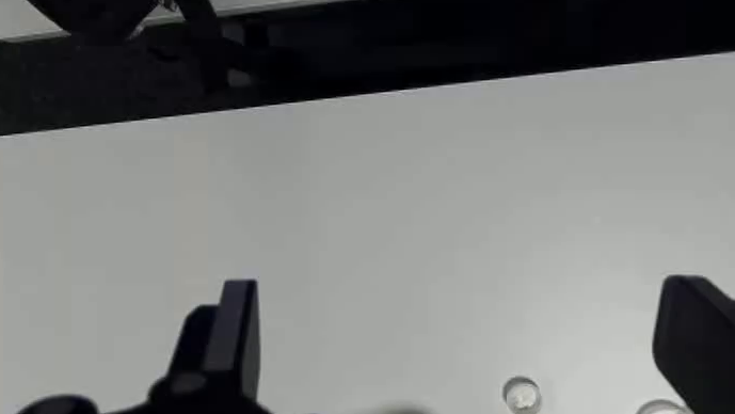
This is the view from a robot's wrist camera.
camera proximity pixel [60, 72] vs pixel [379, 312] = Pixel [379, 312].
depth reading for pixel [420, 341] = 59.0 cm.
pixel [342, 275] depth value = 59.2 cm.
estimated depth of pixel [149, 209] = 60.4 cm.
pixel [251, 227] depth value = 59.7 cm.
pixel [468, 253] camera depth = 58.0 cm.
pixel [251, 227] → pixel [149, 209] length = 8.9 cm.
